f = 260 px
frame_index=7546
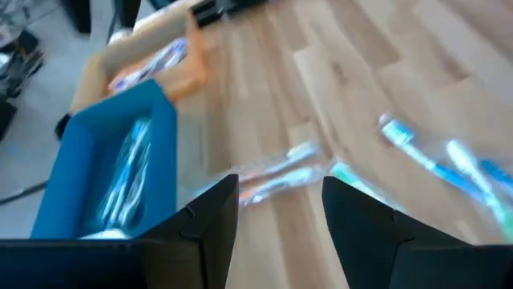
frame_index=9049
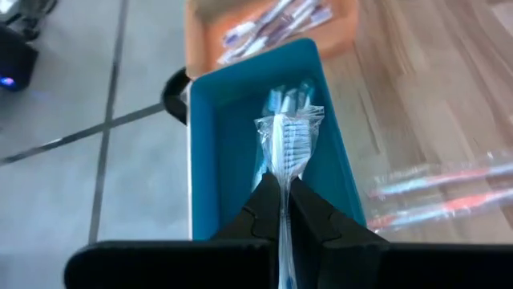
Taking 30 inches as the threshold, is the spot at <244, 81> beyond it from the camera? no
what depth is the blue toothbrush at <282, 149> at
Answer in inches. 4.2 inches
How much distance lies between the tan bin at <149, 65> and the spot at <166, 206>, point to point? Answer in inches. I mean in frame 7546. 13.0 inches
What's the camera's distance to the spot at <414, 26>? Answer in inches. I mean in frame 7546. 14.4 inches
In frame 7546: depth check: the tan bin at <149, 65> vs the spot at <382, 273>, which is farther the tan bin at <149, 65>
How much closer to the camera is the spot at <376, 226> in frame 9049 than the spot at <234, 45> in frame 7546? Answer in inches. 8.5 inches
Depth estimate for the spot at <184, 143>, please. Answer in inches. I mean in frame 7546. 16.4 inches
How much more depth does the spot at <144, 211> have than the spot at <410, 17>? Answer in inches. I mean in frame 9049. 44.7 inches
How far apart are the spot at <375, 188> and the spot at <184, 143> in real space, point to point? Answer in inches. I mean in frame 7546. 11.2 inches
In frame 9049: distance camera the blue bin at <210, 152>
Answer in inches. 14.8 inches
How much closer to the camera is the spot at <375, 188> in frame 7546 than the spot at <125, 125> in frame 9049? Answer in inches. 60.8 inches
